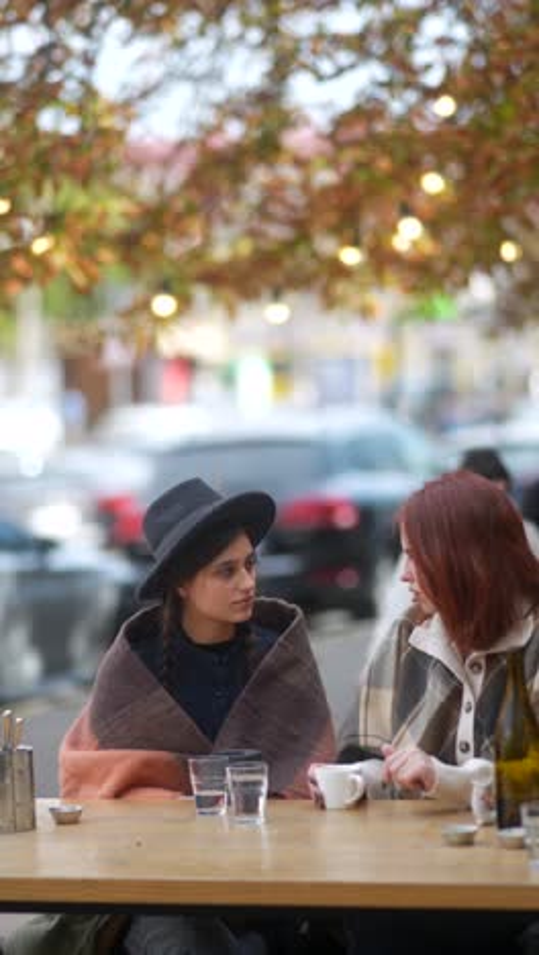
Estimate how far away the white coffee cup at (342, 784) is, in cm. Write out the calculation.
Edges: (316, 785), (365, 785)
True size ≈ 9.9 cm
Apparent size = 365 - 316 = 49 px
Focal length ≈ 3290 px
Distance = focal length · true size / apparent size = 3290 · 9.9 / 49 = 664.7 cm
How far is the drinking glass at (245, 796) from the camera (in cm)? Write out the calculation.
Edges: (247, 761), (247, 823)
True size ≈ 11.8 cm
Apparent size = 823 - 761 = 62 px
Distance = focal length · true size / apparent size = 3290 · 11.8 / 62 = 626.2 cm
